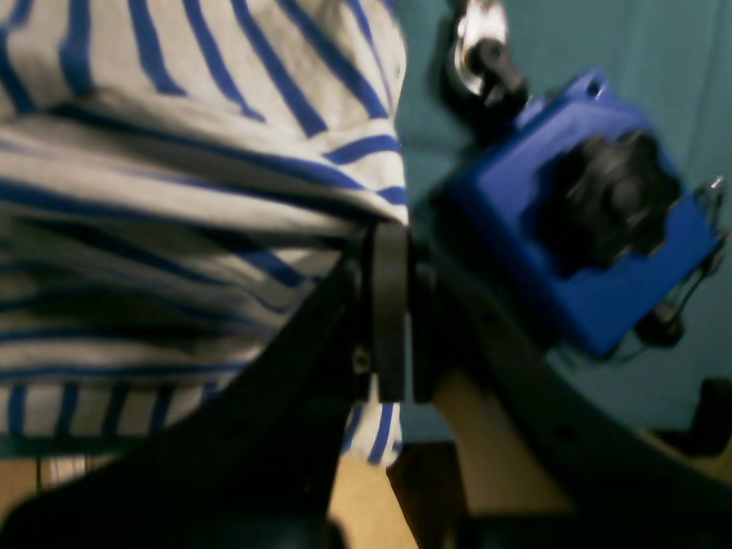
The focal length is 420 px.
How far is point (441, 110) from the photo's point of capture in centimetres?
21.4

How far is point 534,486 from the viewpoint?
5.5 cm

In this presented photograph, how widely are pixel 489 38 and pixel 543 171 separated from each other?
0.067 metres

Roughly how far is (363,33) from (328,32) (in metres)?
0.014

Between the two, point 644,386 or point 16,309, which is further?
point 644,386

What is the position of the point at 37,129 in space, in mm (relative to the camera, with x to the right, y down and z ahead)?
(-113, -50, 153)

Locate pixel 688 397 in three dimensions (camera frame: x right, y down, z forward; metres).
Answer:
(0.240, 0.091, 0.289)

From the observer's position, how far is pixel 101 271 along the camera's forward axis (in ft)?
0.546

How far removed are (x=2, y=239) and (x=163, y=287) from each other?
0.178ft

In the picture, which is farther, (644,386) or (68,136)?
(644,386)

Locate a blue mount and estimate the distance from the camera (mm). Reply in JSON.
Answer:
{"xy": [582, 213], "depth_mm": 179}

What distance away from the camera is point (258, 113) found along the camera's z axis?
0.165 metres

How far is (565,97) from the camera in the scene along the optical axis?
19.6 centimetres

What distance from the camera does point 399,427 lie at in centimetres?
22.3

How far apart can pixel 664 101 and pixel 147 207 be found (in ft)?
0.944

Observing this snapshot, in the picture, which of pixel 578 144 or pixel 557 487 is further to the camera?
pixel 578 144

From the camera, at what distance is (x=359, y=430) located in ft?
0.694

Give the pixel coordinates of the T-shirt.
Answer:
(140,191)

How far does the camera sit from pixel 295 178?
0.497ft
